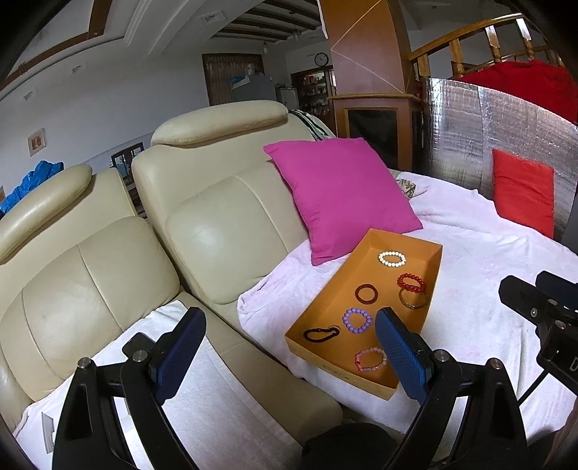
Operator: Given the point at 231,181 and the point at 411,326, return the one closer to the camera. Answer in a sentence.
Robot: For the point at 231,181 versus the point at 411,326, closer to the camera is the point at 411,326.
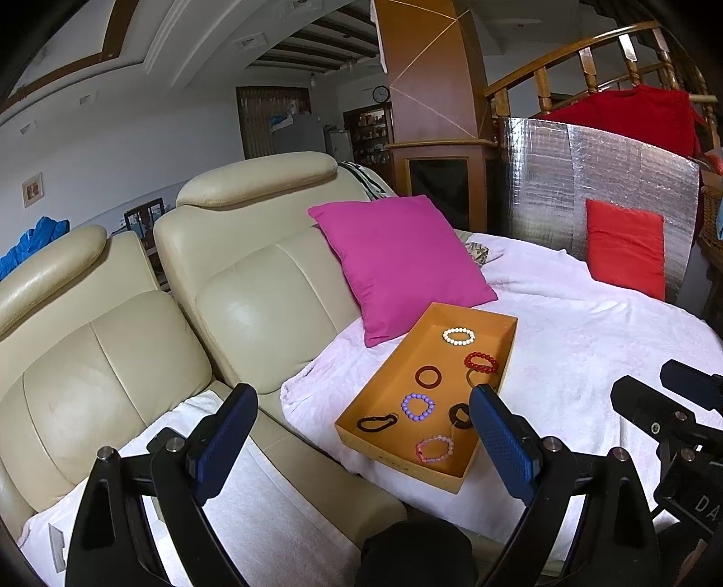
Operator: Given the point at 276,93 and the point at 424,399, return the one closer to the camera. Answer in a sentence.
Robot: For the point at 276,93 versus the point at 424,399, closer to the camera is the point at 424,399.
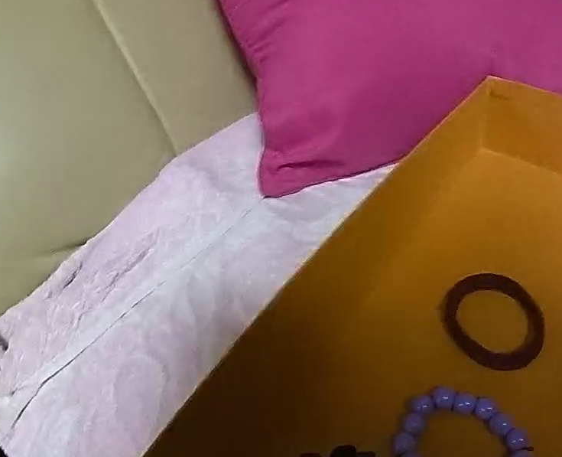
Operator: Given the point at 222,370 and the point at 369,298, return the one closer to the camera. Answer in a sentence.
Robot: For the point at 222,370 versus the point at 369,298, closer to the camera is the point at 222,370.
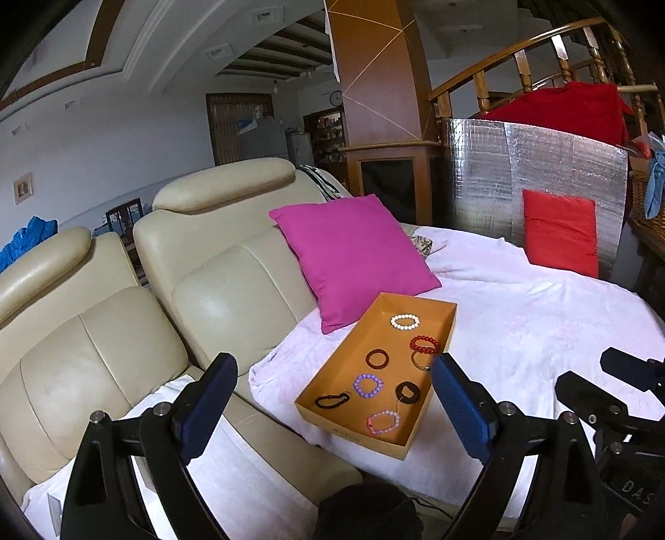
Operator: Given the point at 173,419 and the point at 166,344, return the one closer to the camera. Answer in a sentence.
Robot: For the point at 173,419 versus the point at 166,344, closer to the camera is the point at 173,419.
